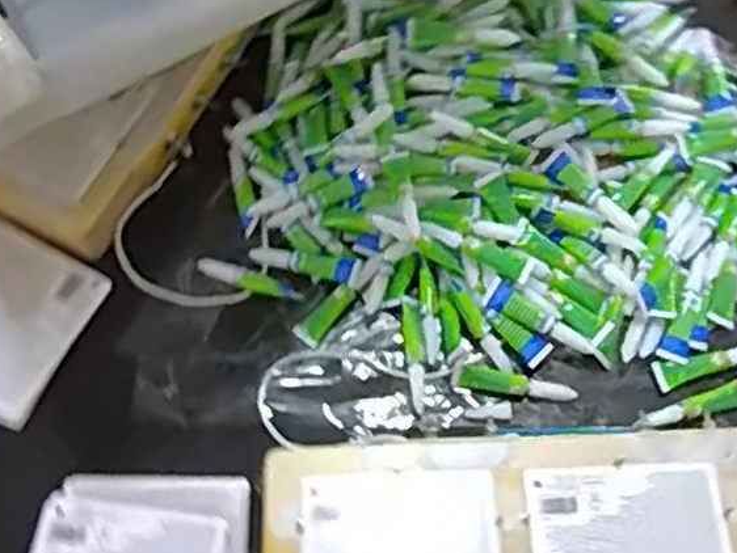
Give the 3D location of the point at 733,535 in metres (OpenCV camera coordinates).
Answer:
(0.214, 0.152, 0.502)

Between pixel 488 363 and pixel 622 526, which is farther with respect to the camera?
pixel 488 363

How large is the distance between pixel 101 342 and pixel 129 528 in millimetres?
138

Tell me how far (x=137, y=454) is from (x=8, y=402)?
0.10m

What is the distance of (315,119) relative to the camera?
2.186 ft

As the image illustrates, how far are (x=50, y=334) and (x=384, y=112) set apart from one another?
28.6 centimetres

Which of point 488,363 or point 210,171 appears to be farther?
point 210,171

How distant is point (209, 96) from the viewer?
2.235 feet

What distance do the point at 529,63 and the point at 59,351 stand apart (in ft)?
1.32

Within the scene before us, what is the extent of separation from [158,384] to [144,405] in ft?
0.06

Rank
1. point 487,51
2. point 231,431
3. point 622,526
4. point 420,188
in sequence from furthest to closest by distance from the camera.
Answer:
point 487,51
point 420,188
point 231,431
point 622,526

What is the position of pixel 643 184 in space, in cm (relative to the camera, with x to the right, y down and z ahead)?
(19.6, -6.5, 63.2)

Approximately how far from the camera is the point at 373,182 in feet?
2.07

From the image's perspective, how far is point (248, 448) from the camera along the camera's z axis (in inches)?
21.89

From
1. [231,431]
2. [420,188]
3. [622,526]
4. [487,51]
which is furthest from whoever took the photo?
[487,51]

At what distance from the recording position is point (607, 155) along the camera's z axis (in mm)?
652

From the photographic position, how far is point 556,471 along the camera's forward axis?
20.51 inches

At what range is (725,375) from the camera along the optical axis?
0.58m

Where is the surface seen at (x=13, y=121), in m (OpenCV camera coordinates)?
(-0.210, -0.091, 0.522)

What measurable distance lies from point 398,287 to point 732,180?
26.1 centimetres

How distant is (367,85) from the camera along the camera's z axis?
66.5 centimetres

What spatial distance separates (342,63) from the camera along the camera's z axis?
675 millimetres

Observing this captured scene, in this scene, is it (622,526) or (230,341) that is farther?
(230,341)
